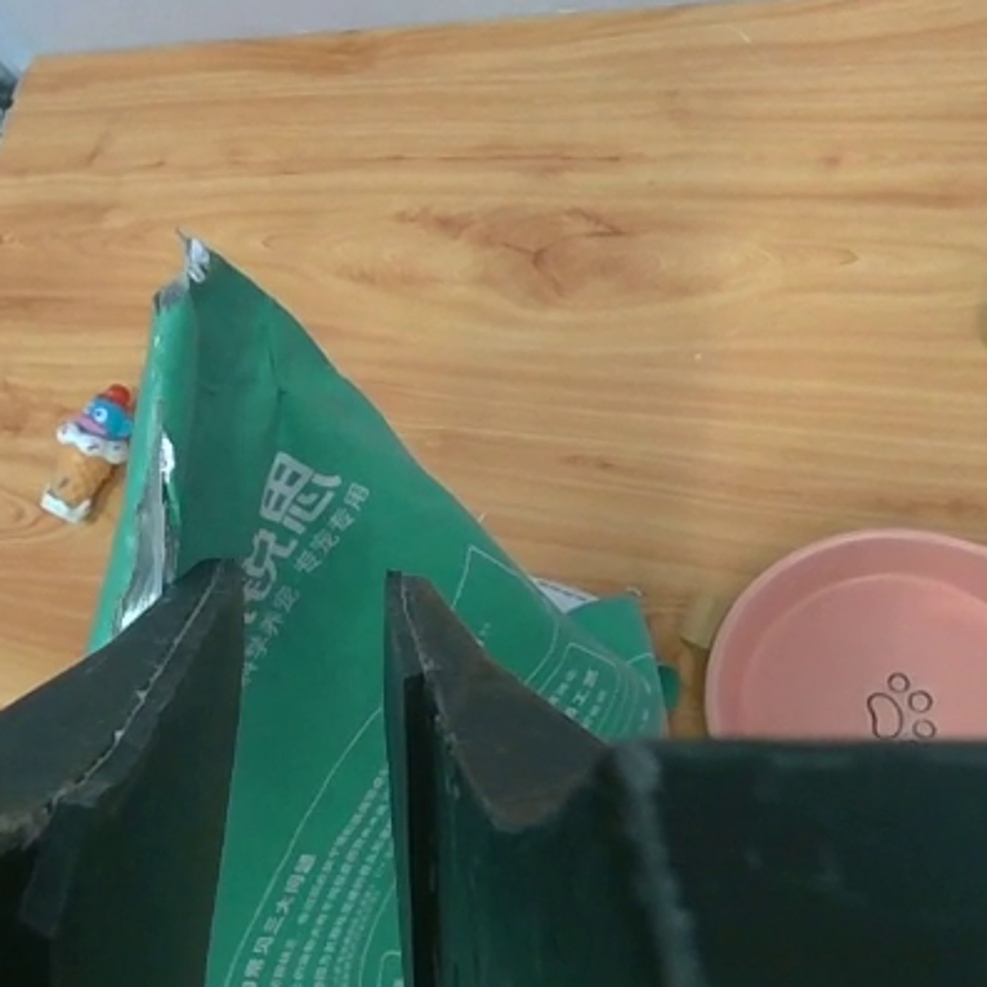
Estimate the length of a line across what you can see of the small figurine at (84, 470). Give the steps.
True span ≈ 7.6 cm
Edges: (72, 522), (105, 389)
Apparent span = √((105 − 72)² + (522 − 389)²) = 137 px
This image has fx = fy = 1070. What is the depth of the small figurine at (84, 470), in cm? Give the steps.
Distance from the camera = focal length × true span ÷ apparent span = 1070 × 7.6 ÷ 137 = 59.4 cm
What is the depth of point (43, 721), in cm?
9.0
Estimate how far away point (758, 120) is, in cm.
52.5
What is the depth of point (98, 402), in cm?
59.8
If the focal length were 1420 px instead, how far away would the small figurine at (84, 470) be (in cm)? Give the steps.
Distance from the camera = focal length × true span ÷ apparent span = 1420 × 7.6 ÷ 137 = 78.8 cm
